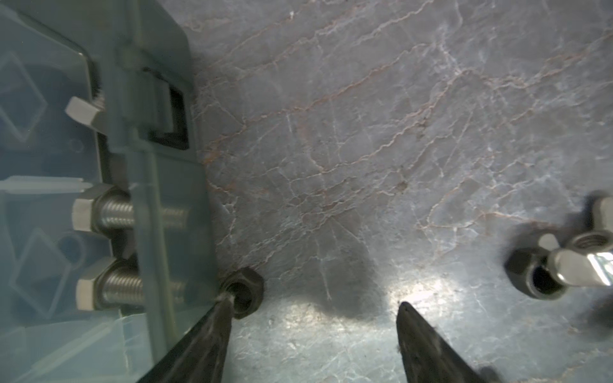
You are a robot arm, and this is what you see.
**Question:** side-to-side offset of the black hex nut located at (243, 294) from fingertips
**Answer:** Left: 1.5 inches

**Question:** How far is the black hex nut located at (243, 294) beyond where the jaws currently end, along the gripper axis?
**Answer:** 0.8 inches

